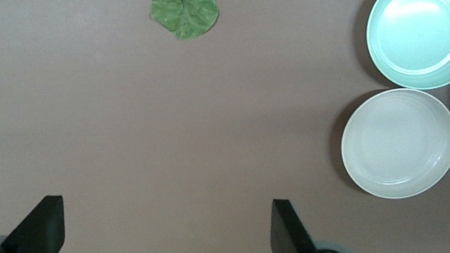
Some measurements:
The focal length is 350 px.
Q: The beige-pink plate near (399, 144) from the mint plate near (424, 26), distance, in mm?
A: About 207mm, straight-line.
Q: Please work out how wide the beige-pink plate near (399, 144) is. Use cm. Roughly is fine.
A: Close to 20cm.
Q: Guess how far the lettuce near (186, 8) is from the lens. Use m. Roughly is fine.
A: 0.60m or so.
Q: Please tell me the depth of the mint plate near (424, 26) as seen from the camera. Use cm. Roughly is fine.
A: Close to 59cm.
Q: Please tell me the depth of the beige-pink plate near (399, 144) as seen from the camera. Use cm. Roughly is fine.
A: The beige-pink plate near (399, 144) sits about 62cm away.
